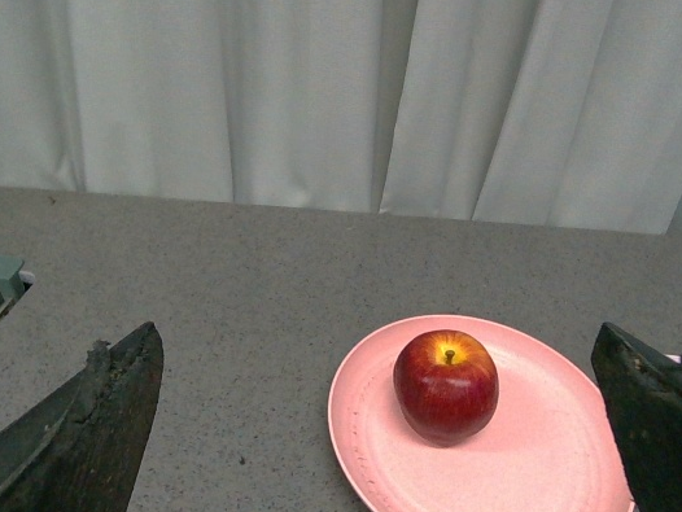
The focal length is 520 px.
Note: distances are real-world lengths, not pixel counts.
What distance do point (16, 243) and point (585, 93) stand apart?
70.7 centimetres

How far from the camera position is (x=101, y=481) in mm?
77

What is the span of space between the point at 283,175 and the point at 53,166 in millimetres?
334

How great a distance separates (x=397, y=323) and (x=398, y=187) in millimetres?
268

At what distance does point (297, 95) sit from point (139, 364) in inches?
23.58

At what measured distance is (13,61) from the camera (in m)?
0.63

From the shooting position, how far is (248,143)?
68.9 centimetres

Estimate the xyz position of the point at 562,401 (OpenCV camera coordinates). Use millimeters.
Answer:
(187, 123, 445)

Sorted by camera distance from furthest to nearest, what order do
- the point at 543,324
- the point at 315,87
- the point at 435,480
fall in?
the point at 315,87
the point at 543,324
the point at 435,480

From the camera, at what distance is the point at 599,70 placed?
608 millimetres

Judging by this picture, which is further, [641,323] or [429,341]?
[641,323]

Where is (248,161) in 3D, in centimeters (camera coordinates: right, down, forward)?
(-12.8, -13.0, 70.5)

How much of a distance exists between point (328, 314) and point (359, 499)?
203 mm

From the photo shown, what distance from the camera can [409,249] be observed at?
64.9 centimetres

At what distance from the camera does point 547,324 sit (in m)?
0.55

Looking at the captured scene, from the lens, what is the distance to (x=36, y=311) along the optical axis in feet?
1.71

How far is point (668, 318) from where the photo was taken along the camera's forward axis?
1.872 feet

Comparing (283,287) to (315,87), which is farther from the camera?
(315,87)

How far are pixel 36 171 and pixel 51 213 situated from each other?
8.9cm

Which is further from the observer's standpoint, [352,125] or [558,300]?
[352,125]

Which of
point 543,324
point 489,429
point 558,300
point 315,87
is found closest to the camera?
point 489,429

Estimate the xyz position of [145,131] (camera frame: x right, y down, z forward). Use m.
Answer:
(-0.260, -0.166, 0.676)

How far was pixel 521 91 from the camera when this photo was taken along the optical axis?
60.2 centimetres
